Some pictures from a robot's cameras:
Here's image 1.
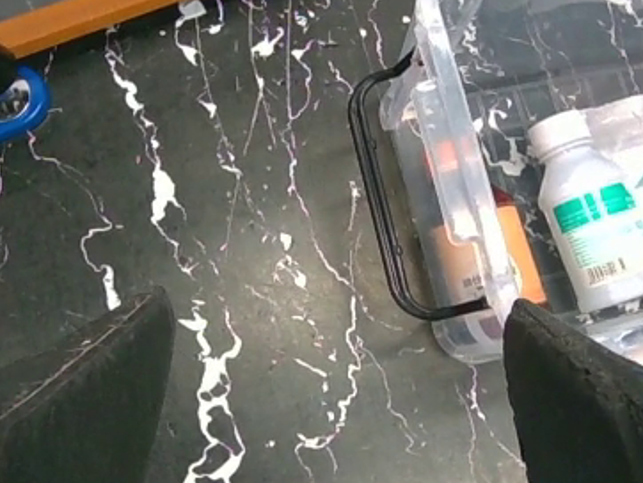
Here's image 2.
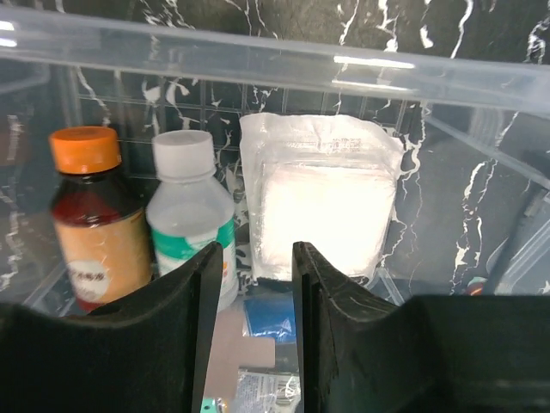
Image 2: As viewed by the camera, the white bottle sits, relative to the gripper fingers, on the left.
